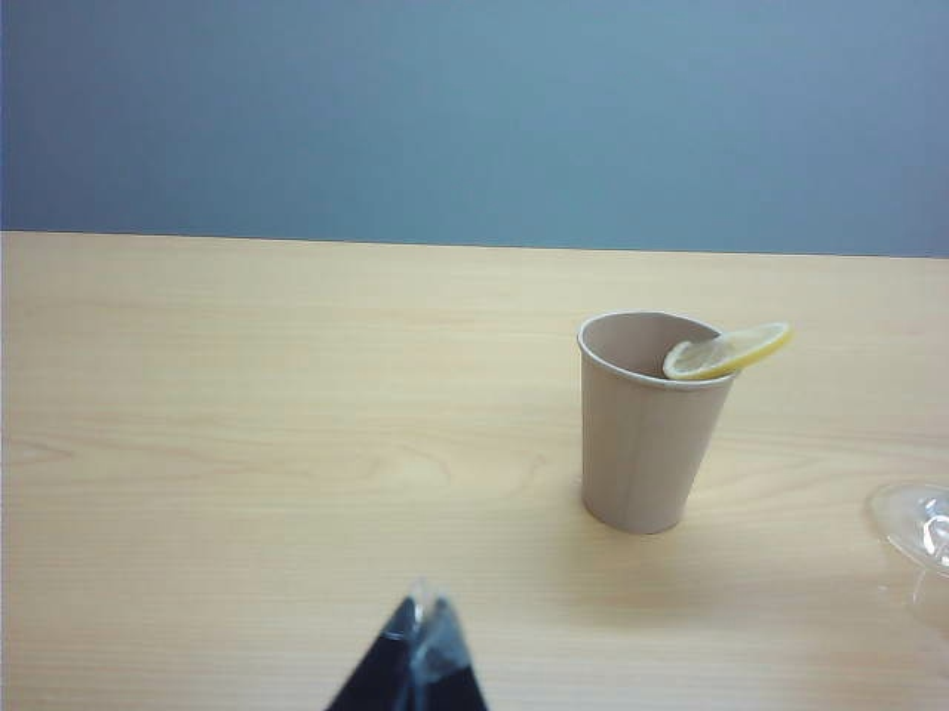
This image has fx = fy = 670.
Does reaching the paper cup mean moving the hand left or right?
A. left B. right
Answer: B
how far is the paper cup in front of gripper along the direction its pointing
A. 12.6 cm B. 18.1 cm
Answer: B
